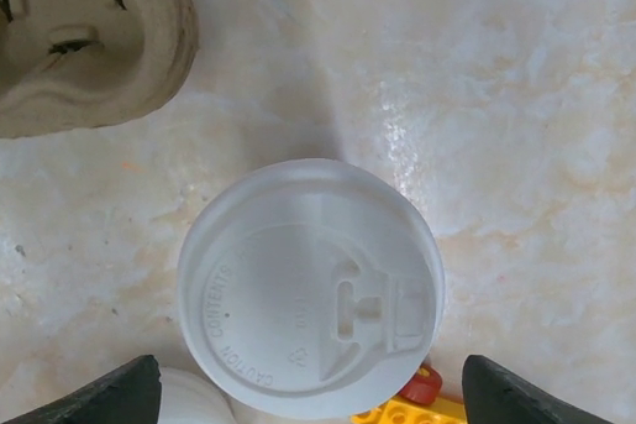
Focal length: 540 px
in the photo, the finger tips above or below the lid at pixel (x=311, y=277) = below
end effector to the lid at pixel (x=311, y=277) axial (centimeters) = 2.9
